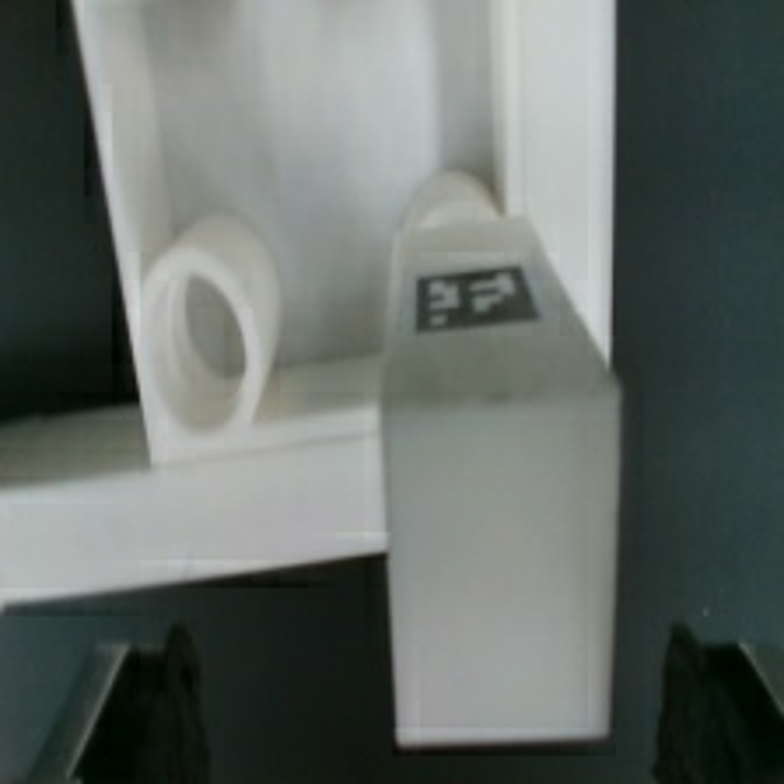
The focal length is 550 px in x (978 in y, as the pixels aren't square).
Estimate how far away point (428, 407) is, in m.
0.072
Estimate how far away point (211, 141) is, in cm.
16.1
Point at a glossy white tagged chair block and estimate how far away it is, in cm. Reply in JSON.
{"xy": [498, 491], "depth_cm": 7.4}
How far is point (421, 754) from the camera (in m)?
0.206
